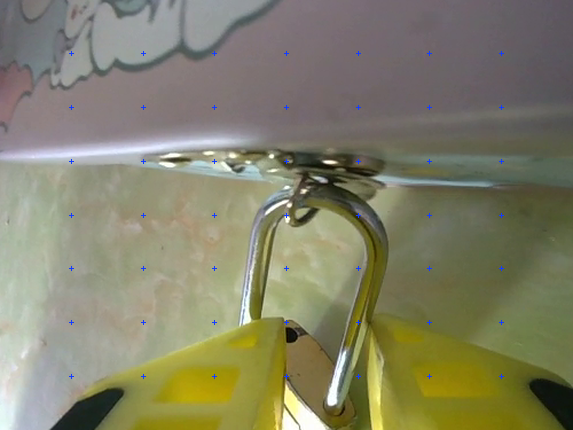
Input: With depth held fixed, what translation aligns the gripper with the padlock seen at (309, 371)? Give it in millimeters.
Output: Just 4 millimetres to the left and 21 millimetres down.
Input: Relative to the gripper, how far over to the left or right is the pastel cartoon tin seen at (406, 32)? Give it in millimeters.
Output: About 4 millimetres to the right, I think.
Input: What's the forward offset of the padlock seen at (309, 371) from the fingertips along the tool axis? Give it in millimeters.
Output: About 8 millimetres along the axis.
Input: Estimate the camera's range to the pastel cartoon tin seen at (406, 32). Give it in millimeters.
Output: 31 millimetres or so.
